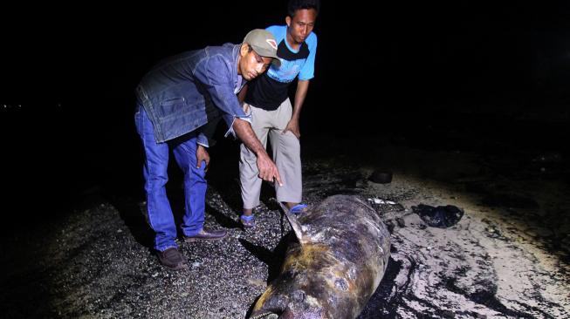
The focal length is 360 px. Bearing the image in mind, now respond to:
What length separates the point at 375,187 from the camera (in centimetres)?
515

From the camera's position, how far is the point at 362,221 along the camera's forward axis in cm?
289

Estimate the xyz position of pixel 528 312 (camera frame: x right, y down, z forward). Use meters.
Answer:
(1.88, 1.18, 2.77)

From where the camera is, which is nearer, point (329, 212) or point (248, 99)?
point (329, 212)

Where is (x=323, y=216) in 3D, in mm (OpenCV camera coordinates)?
(311, 463, 2900)

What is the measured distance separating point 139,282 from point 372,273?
2011mm

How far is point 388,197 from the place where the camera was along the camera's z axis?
4828 mm

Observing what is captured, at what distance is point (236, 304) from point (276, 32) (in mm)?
2542

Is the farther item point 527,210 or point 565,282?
point 527,210

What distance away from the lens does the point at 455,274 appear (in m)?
3.21

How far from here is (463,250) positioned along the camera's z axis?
11.8 ft

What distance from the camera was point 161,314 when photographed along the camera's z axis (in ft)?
9.07

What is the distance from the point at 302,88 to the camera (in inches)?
155

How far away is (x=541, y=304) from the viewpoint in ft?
9.38

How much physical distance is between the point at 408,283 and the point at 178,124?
7.82 feet

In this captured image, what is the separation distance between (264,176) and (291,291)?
874 mm

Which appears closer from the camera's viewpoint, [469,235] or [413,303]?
[413,303]

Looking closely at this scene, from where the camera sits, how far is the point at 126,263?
11.3 ft

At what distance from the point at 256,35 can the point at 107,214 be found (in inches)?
123

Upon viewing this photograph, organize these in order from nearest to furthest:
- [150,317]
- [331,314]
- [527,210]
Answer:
[331,314]
[150,317]
[527,210]

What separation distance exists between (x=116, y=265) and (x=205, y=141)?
4.77 ft

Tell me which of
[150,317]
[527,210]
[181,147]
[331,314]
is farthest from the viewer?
[527,210]

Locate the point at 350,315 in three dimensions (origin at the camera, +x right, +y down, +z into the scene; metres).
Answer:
(0.42, 1.00, 2.30)
